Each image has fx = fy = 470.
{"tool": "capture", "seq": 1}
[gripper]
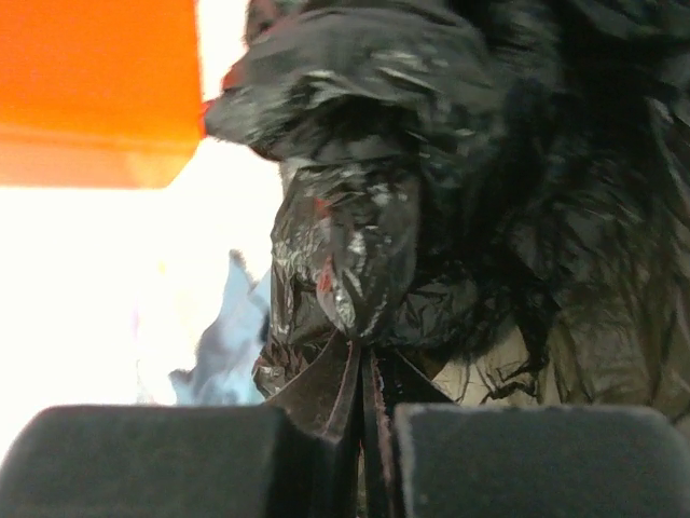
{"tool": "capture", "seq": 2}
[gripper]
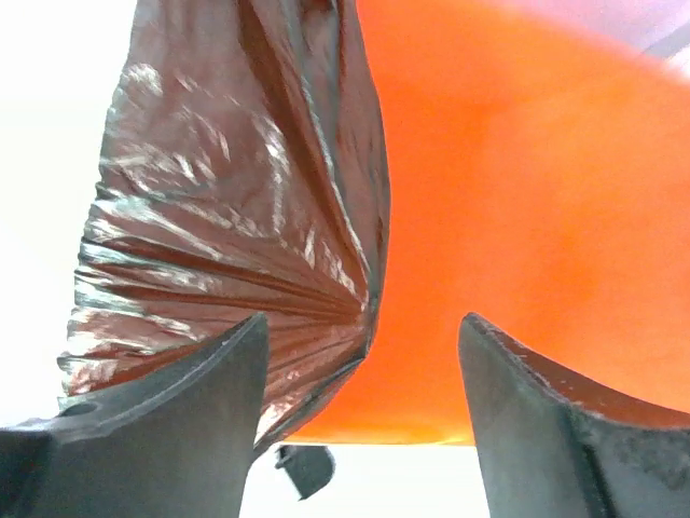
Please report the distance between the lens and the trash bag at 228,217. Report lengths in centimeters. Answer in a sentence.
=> The depth of the trash bag at 228,217 is 16.9 cm.
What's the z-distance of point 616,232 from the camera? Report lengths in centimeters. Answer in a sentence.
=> Point 616,232 has a depth from the camera of 27.2 cm.
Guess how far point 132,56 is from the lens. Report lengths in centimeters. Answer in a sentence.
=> Point 132,56 appears at a camera distance of 17.8 cm.
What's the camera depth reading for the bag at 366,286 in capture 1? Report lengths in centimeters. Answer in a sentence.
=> From where the picture was taken, the bag at 366,286 in capture 1 is about 11.3 cm away.
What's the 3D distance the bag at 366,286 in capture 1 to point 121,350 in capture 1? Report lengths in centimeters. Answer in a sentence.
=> Measured in 3D, the distance from the bag at 366,286 in capture 1 to point 121,350 in capture 1 is 91.2 cm.
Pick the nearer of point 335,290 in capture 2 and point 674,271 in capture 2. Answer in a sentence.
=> Of point 674,271 in capture 2 and point 335,290 in capture 2, the one nearer the lens is point 335,290 in capture 2.
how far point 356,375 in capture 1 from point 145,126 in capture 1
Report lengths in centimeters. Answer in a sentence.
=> Between point 356,375 in capture 1 and point 145,126 in capture 1, the distance is 48.9 cm.
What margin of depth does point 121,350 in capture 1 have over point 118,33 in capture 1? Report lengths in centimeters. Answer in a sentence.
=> Point 121,350 in capture 1 sits deeper in the scene than point 118,33 in capture 1, by 41.2 cm.
